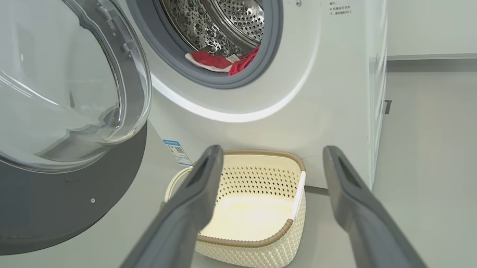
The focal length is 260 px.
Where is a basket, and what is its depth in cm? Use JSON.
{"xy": [266, 216], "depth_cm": 58.5}
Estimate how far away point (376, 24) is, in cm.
40.2
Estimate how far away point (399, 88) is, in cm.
85.3
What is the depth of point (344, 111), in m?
0.43
